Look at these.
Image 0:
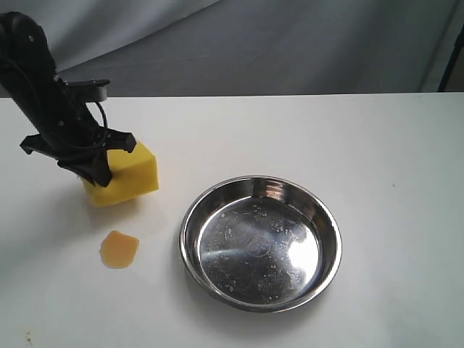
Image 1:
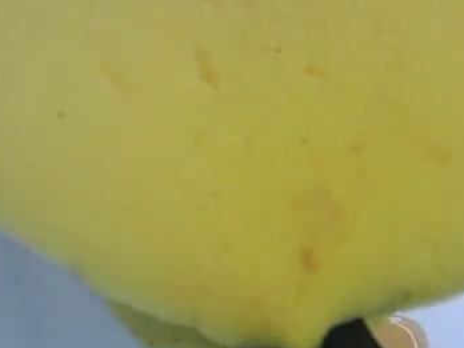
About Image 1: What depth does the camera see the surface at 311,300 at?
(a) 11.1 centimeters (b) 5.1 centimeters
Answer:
(a) 11.1 centimeters
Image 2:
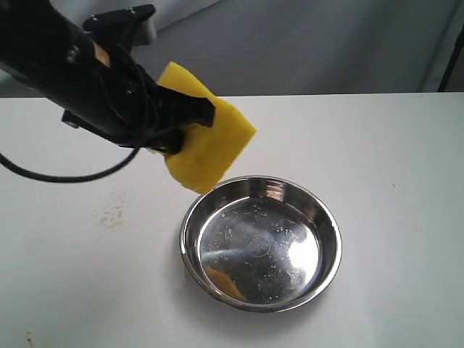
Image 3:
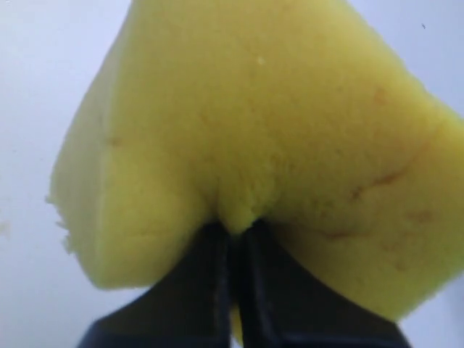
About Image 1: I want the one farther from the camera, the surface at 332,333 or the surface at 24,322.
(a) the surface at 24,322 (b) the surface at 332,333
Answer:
(a) the surface at 24,322
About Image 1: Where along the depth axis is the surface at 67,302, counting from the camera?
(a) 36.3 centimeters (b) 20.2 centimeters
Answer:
(b) 20.2 centimeters
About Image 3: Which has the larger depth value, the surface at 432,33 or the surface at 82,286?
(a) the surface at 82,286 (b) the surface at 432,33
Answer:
(b) the surface at 432,33
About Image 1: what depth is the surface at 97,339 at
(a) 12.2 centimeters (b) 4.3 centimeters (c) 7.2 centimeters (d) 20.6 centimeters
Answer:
(d) 20.6 centimeters
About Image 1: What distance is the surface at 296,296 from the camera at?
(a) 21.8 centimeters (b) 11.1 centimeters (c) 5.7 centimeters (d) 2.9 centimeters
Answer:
(b) 11.1 centimeters
